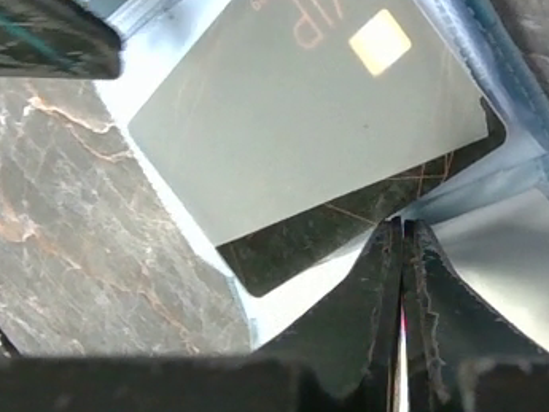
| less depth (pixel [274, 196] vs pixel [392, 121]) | pixel [392, 121] |
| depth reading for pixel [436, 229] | 13.7 cm |
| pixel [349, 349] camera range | 8.1 cm |
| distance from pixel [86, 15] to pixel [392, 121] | 6.3 cm |
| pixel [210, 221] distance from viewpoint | 16.5 cm |
